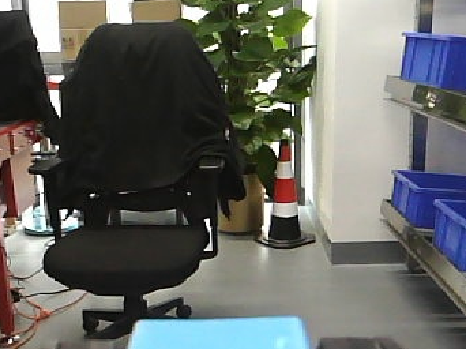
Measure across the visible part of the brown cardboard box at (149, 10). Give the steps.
True size ≈ 23.8 cm
Edges: (131, 11), (180, 9)
Size in the image = √((180 - 131)² + (11 - 9)²) = 49 px
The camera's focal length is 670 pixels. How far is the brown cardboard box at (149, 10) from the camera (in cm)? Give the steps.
Depth = focal length · true size / size in the image = 670 · 23.8 / 49 = 325.4 cm
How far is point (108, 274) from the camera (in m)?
1.951
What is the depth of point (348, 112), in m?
2.847
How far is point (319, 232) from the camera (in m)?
3.279
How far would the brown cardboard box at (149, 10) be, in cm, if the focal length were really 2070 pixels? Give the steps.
Depth = focal length · true size / size in the image = 2070 · 23.8 / 49 = 1005.4 cm
